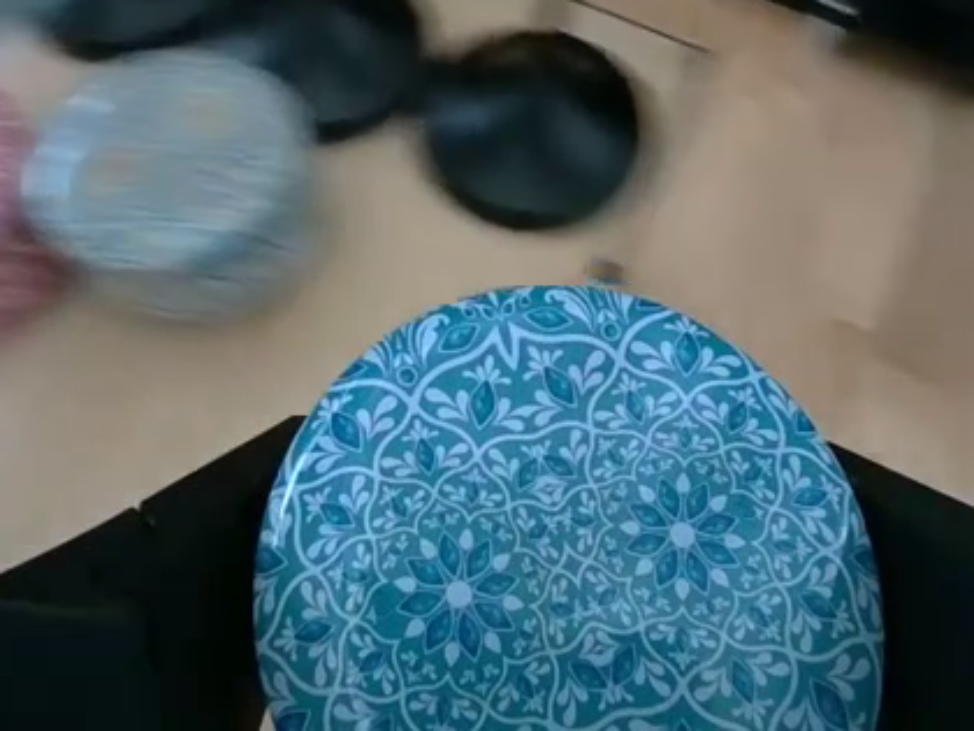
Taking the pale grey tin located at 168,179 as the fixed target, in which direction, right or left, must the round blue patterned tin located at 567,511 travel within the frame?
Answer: left
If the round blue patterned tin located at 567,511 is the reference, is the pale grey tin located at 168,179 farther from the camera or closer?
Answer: farther
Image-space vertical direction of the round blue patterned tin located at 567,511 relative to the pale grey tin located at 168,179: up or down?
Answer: down
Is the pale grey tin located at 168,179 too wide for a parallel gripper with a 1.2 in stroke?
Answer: yes
